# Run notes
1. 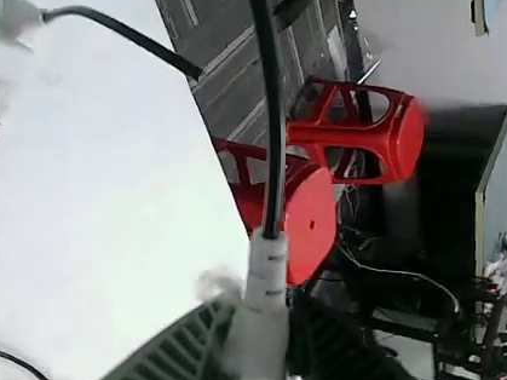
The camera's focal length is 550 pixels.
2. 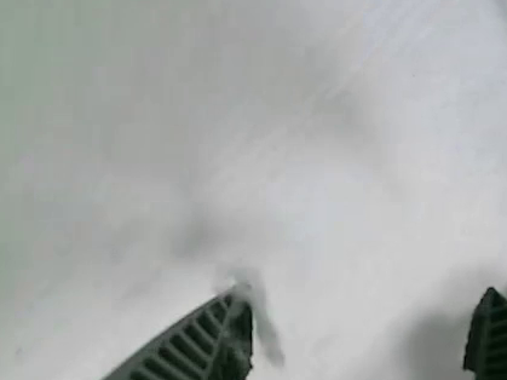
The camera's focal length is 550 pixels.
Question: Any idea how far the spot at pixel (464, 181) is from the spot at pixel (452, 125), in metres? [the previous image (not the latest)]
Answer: Just about 0.24 m.

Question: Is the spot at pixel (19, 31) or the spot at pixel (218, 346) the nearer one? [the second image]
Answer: It's the spot at pixel (218, 346).

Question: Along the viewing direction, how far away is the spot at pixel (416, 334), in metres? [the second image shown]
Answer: The depth is 0.16 m.

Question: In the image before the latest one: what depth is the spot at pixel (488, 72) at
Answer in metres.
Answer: About 1.99 m from the camera.

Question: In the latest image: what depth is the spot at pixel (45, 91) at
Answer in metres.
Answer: Depth: 0.13 m.

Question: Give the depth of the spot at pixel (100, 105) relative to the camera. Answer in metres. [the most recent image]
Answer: About 0.14 m.

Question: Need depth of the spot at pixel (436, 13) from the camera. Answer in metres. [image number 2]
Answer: About 0.15 m.

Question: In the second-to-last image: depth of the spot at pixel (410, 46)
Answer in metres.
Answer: It's roughly 2.05 m from the lens.

